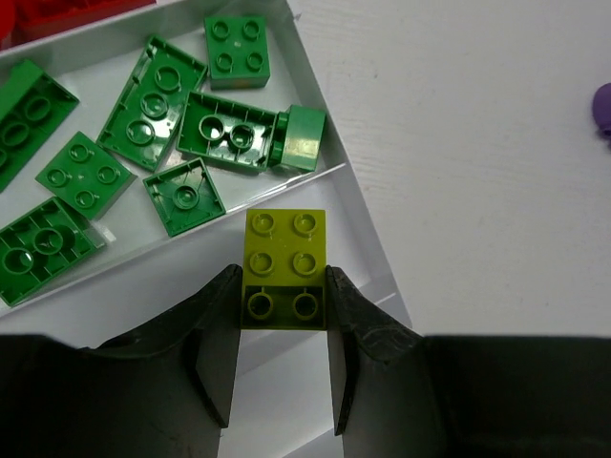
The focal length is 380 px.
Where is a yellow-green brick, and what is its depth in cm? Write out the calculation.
Location: (284, 240)
Edges: (283, 209), (283, 328)
Span in pixels = 328 - 209 = 119 px
True span ≈ 4.6 cm
Depth = focal length × true span / span in pixels = 380 × 4.6 / 119 = 14.7 cm
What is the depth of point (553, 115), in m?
0.277
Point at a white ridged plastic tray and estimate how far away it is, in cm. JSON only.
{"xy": [147, 271], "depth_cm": 21.1}
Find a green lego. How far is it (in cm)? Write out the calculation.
Location: (138, 131)
Edges: (126, 157), (180, 50)
Span in pixels = √((180 - 126)² + (157 - 50)²) = 120 px
True span ≈ 6.3 cm
Depth = focal length × true span / span in pixels = 380 × 6.3 / 120 = 19.9 cm
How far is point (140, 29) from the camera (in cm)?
18.3
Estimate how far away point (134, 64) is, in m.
0.202
